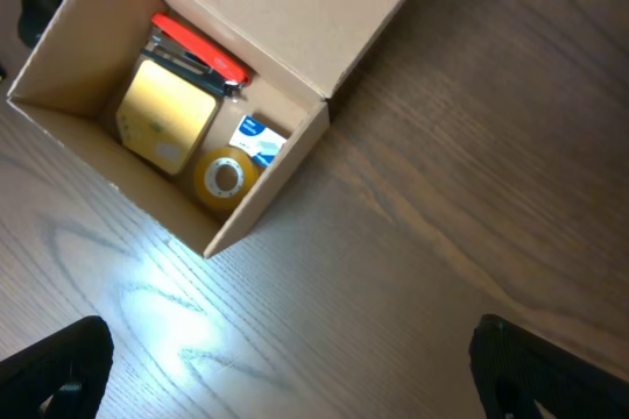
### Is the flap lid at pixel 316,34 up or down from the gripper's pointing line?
To aim directly at the flap lid at pixel 316,34, the end effector must shift, in its own frame, up.

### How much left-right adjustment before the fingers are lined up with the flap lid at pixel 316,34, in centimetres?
2 cm to the right, more or less.

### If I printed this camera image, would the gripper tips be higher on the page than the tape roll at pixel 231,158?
No.

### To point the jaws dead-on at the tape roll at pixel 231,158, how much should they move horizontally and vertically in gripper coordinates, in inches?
Go 2 in to the left and 1 in down.

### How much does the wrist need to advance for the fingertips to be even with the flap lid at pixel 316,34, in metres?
Estimated 0.19 m.

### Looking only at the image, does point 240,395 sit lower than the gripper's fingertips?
Yes.

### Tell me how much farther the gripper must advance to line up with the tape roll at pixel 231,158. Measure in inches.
10 in.

